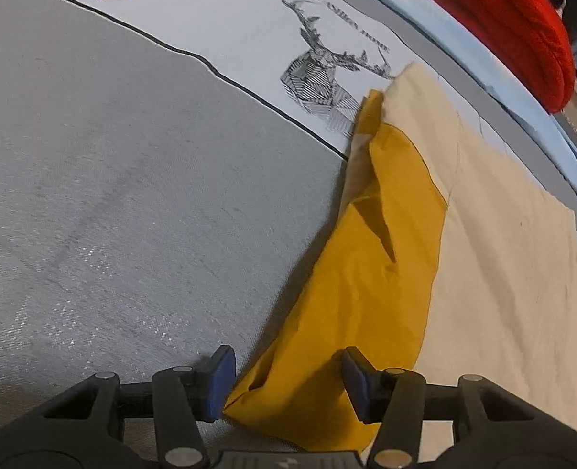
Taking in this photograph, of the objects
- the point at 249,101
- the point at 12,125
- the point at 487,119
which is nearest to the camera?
the point at 12,125

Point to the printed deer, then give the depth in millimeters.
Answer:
(325, 78), 358 millimeters

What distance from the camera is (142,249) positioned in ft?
0.671

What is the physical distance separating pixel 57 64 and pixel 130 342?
0.755 ft

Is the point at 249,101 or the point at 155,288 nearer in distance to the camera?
the point at 155,288

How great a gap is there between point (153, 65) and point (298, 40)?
0.180 meters

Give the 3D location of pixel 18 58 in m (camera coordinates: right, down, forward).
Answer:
(-0.225, -0.156, 0.210)

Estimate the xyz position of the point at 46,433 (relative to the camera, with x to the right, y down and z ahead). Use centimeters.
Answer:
(-5.2, 4.1, 5.4)

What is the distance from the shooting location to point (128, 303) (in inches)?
7.41

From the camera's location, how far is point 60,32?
23.8 cm

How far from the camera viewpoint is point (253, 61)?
0.318 meters

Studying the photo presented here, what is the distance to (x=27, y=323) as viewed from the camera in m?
0.156

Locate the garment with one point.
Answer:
(372, 260)

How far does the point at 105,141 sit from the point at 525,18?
0.842 meters

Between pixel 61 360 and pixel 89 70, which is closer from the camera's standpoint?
pixel 61 360

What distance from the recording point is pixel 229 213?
24.1cm

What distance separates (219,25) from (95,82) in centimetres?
15.3

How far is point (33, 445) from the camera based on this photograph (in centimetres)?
4.9

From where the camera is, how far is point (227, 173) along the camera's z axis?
0.831ft

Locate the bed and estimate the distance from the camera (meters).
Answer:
(62, 188), 0.195 meters

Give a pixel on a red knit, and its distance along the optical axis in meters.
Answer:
(516,19), 0.572 meters
